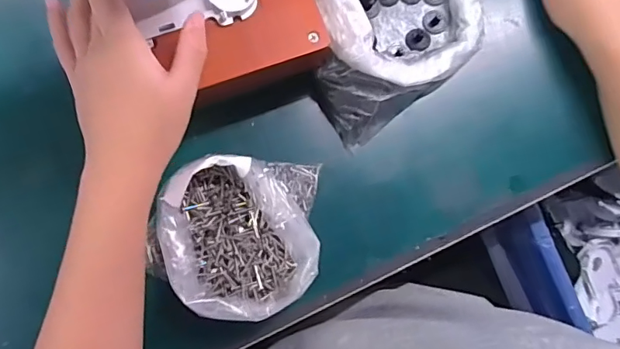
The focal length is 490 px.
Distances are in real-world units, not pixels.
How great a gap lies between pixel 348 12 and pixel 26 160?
282mm

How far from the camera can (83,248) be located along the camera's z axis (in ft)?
0.973

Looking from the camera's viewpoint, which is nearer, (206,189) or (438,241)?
(206,189)

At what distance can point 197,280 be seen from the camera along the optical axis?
12.94 inches

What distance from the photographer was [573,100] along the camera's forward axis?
0.416m

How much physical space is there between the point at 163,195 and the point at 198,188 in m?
0.028

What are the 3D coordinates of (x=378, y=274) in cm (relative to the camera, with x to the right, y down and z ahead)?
(5.3, 7.8, 39.0)

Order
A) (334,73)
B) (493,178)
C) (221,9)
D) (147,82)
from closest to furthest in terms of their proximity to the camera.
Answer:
(147,82) → (221,9) → (334,73) → (493,178)

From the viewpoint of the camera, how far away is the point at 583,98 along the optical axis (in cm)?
41.4

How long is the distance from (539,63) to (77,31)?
1.193 ft

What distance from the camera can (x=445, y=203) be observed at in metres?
0.398

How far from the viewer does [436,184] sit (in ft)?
1.317

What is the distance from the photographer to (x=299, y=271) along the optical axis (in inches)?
13.47

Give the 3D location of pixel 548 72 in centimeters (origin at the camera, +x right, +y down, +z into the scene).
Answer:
(20.3, -8.7, 42.0)

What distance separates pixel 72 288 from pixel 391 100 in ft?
0.848

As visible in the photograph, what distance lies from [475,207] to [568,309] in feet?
0.822

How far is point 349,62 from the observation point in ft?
1.166

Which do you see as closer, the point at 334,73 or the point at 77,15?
the point at 77,15

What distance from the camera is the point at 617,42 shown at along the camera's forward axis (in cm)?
38.7

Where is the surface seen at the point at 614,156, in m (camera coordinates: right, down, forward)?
(0.248, -0.016, 0.409)

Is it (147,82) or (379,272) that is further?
(379,272)

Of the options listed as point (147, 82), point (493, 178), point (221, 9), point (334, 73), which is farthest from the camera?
point (493, 178)

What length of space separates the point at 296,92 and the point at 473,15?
0.161m
